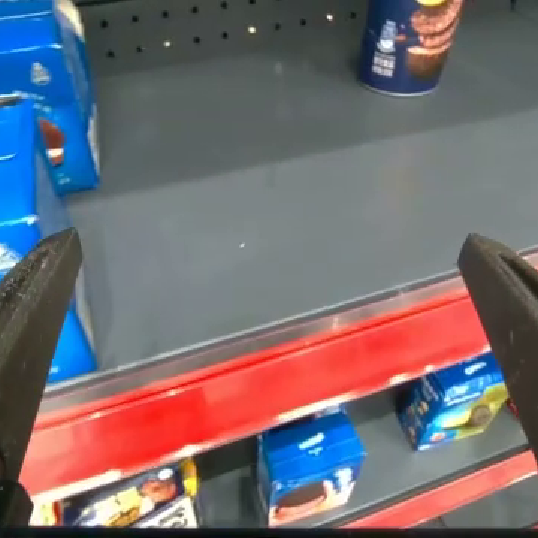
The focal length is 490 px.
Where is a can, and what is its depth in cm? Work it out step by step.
Location: (413, 24)
Endpoints: (363, 36), (448, 51)
Span in the image = √((448 − 363)² + (51 − 36)²) = 86 px
Actual span ≈ 5.9 cm
Depth = focal length × actual span / span in the image = 490 × 5.9 / 86 = 33.6 cm
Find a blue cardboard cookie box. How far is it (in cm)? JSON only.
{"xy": [456, 398], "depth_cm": 50.5}
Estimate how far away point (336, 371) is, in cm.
22.9
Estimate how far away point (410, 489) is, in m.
0.548
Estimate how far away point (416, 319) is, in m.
0.233
